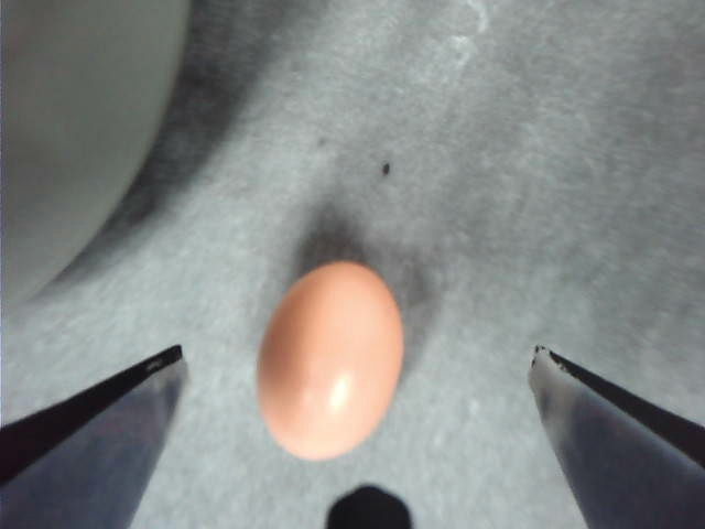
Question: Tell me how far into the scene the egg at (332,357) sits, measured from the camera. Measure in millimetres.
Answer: That's 139 mm.

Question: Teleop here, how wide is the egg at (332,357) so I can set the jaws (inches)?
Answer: About 1.6 in, judging by the image.

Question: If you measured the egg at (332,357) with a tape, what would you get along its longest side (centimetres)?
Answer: I'd put the egg at (332,357) at 6.0 cm.

